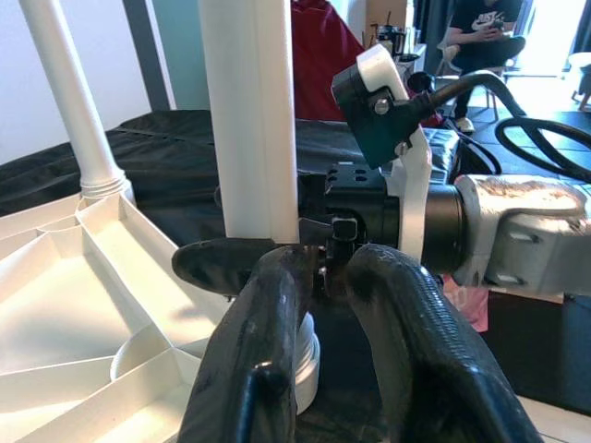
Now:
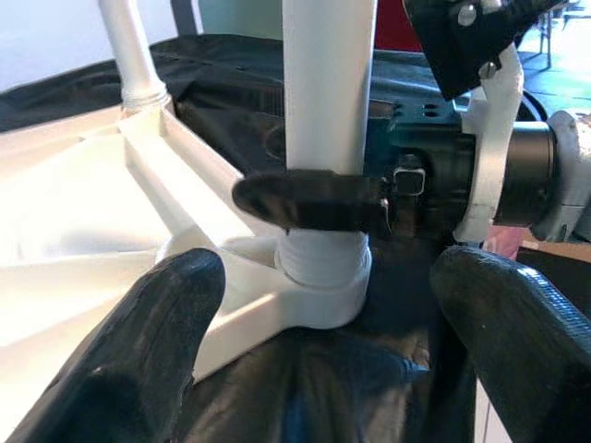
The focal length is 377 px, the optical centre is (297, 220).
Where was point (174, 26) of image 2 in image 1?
[148, 101]
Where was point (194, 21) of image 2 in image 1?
[167, 97]
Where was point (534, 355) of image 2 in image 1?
on the gripper
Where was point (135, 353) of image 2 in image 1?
on the gripper
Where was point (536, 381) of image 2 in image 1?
on the gripper
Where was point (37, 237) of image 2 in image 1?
out of view
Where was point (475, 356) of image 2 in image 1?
on the gripper
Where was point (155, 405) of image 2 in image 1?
on the gripper
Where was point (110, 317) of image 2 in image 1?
on the gripper
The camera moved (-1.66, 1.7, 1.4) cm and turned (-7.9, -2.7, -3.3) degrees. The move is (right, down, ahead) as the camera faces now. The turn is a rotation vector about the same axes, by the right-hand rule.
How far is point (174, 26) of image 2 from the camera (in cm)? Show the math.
Same point in image 1: (148, 101)
Lens distortion: small
With the camera's turn undone = (148, 101) rotated by (7.9, 2.7, 3.3) degrees = (169, 35)
Disparity in y = 35 - 26 = 9 px, too small to triangulate
Depth ≈ 79.5 cm
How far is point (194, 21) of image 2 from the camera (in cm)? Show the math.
Same point in image 1: (167, 97)
Lens distortion: small
With the camera's turn undone = (167, 97) rotated by (7.9, 2.7, 3.3) degrees = (189, 32)
Disparity in y = 32 - 21 = 11 px
Pixels from centre = 32 - 220 = -188 px
Depth = (focal length · move down - pixels from centre · move ahead) / disparity = (377 · 1.7 - (-188) · 1.4) / 11 = (640.9 - (-263.2)) / 11 = 904.1 / 11 = 82.2 cm
